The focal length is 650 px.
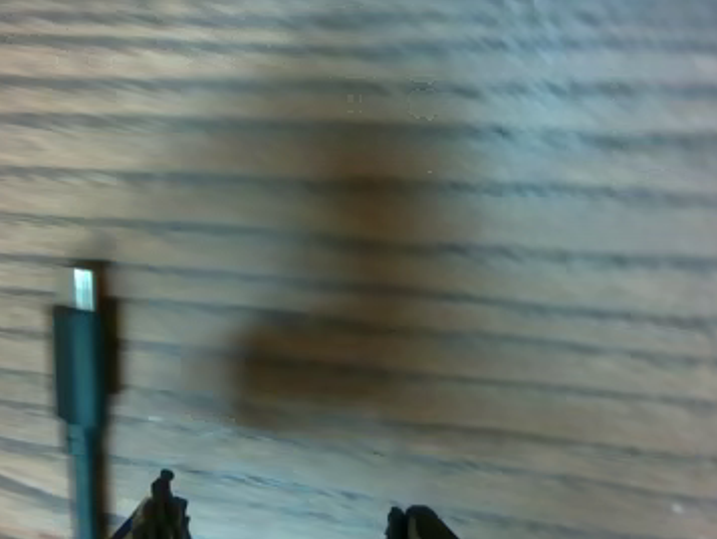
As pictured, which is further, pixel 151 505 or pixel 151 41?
pixel 151 41

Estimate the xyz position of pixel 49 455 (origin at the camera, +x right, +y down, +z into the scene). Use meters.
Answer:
(-0.059, 0.035, 0.118)

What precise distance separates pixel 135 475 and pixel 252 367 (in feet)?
0.103

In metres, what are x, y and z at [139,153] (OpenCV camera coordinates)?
(-0.038, -0.020, 0.110)

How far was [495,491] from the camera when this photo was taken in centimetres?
11.7

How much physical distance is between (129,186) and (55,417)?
0.150 ft

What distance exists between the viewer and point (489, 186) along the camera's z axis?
11.0 centimetres

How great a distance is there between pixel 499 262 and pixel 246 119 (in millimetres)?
49

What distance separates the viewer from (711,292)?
0.112m

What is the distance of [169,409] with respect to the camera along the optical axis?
0.116 meters

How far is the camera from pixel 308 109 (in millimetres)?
109

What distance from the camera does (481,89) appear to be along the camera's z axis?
10.9 centimetres

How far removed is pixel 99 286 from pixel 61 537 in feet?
0.167

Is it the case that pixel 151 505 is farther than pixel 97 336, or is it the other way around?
pixel 97 336

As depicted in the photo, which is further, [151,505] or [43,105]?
[43,105]

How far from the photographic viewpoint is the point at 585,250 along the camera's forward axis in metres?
0.112

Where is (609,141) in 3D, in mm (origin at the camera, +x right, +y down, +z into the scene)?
(40, -20, 109)

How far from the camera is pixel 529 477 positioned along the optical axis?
11.7cm

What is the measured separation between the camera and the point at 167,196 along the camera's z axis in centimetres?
11.1

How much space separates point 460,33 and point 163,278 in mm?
64
